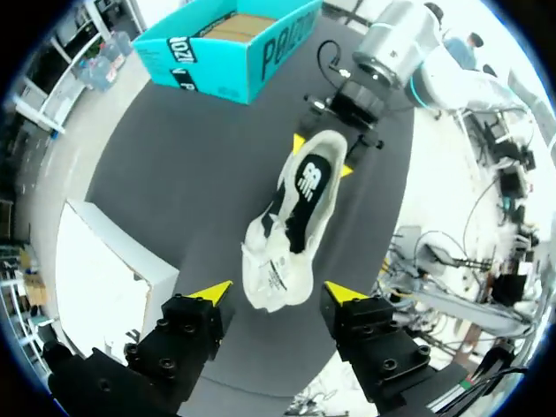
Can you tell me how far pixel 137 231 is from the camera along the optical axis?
0.962 feet

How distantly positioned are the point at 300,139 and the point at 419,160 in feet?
5.239

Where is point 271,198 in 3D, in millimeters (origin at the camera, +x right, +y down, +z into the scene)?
(-11, -18, 328)

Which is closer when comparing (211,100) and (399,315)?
(211,100)

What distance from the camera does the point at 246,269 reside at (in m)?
0.271

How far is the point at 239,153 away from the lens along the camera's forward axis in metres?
0.329

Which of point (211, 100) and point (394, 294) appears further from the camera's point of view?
point (394, 294)

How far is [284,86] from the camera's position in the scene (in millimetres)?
354

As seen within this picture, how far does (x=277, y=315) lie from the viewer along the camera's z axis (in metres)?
0.310

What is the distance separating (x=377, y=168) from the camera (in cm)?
36.1

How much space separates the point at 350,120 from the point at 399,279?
3.751ft

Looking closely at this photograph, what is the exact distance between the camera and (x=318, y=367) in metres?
0.306

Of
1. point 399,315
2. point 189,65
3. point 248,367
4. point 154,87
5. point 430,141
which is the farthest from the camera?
point 430,141

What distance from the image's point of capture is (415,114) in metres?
1.326

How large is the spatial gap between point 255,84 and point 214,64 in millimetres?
92

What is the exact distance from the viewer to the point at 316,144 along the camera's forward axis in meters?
0.255

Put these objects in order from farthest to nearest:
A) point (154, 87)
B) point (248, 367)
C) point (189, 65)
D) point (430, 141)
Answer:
1. point (430, 141)
2. point (154, 87)
3. point (248, 367)
4. point (189, 65)

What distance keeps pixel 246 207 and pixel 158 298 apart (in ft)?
0.723

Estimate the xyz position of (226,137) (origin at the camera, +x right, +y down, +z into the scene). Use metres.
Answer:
(-0.098, -0.136, 0.329)

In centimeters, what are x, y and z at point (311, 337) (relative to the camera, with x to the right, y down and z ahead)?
(6.9, 26.5, 31.2)

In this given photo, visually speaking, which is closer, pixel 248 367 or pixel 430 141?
pixel 248 367

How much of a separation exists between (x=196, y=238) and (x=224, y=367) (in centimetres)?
29.2

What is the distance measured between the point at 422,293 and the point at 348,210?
2.996 feet
